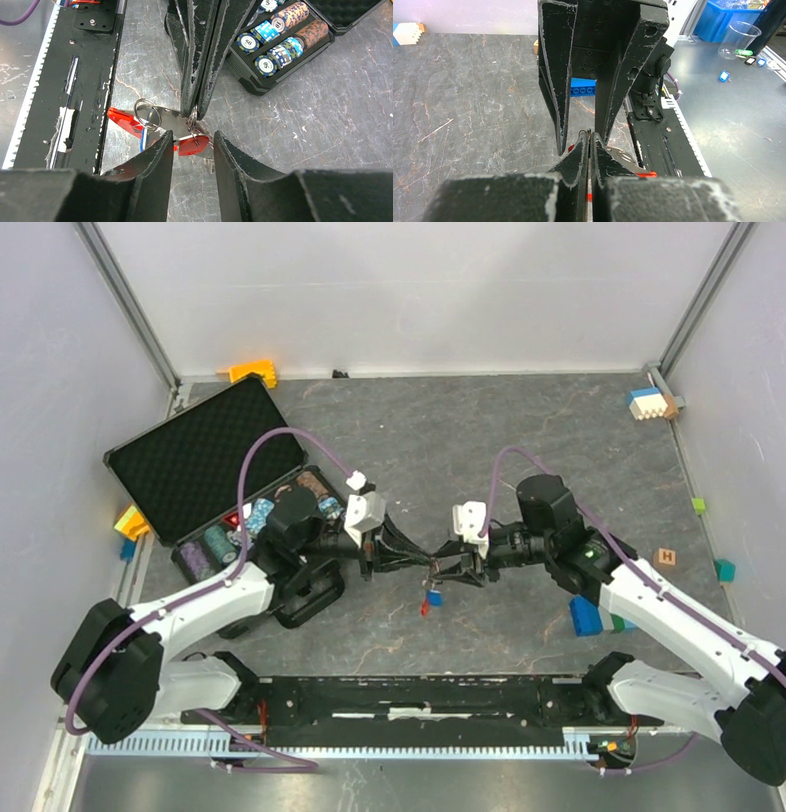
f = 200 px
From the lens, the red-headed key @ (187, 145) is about 15.2 centimetres away.
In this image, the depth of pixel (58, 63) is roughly 34.6 centimetres.
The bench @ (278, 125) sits 36.6 centimetres from the camera.
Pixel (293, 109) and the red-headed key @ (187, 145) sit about 30.2 centimetres from each other.
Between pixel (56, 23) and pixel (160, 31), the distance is 19.0 centimetres.
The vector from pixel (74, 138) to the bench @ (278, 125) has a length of 34.7 centimetres.
